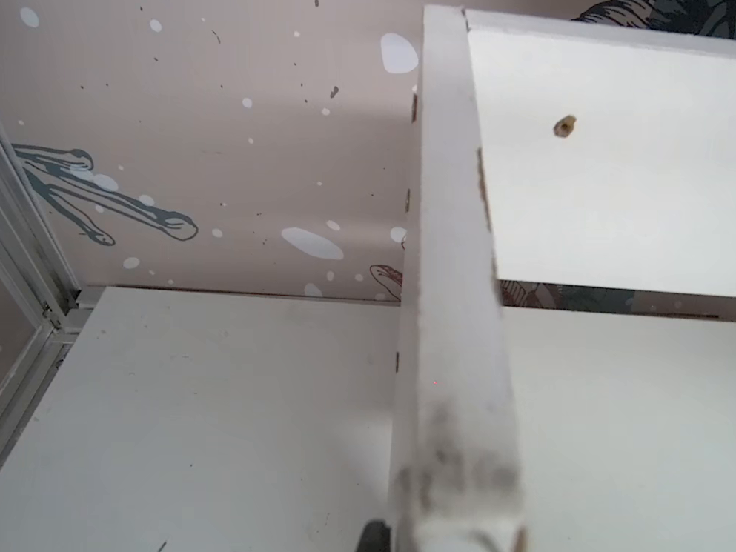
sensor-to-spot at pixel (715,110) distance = 111 mm
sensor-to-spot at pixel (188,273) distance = 567 mm
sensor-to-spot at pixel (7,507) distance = 414 mm
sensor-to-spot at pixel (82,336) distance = 516 mm
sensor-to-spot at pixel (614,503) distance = 150 mm
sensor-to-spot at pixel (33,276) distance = 543 mm
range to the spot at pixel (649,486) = 151 mm
